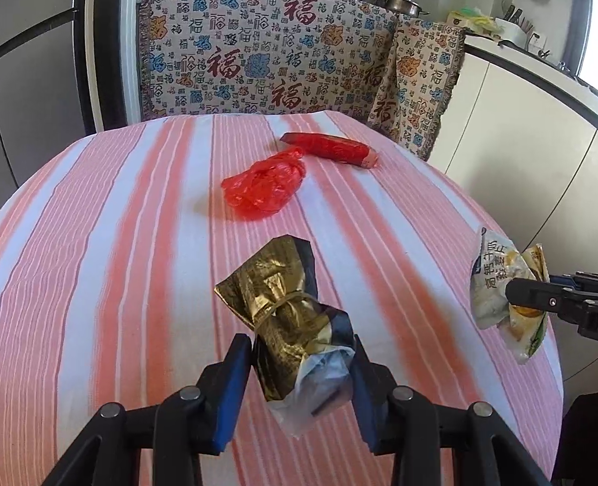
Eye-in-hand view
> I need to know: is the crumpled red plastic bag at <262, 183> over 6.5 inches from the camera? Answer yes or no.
yes
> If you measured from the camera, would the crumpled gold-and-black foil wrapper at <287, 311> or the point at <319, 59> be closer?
the crumpled gold-and-black foil wrapper at <287, 311>
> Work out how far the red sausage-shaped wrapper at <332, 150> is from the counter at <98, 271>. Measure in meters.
about 0.287 meters
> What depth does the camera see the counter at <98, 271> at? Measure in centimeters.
about 17.3 centimeters
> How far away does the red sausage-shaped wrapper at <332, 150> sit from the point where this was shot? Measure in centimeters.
about 33.1 centimeters
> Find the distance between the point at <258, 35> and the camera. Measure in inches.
about 29.5 inches
